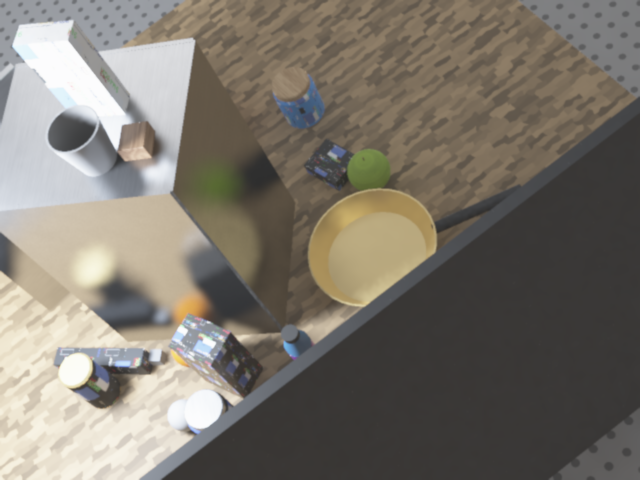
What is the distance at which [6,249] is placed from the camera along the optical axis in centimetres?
189.6

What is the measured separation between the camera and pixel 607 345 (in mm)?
1931

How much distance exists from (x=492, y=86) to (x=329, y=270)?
1.595 ft

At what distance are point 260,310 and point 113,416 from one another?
1.178 ft

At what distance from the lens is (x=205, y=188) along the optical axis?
1588mm

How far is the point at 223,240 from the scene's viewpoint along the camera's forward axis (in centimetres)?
164.2

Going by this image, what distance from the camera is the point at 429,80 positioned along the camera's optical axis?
81.38 inches

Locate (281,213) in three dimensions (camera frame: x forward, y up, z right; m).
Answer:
(1.933, 0.049, -0.072)

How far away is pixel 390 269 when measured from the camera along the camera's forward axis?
1887 millimetres

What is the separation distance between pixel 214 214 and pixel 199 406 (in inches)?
13.78

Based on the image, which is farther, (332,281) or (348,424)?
(332,281)

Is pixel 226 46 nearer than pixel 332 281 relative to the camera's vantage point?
No

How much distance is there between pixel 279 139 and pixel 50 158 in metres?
0.635

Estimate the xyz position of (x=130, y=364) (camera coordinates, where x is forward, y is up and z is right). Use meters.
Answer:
(1.901, -0.229, -0.348)

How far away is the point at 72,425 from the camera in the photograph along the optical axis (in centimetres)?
193.0

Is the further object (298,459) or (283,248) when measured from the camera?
(283,248)

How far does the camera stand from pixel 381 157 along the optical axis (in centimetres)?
193.6
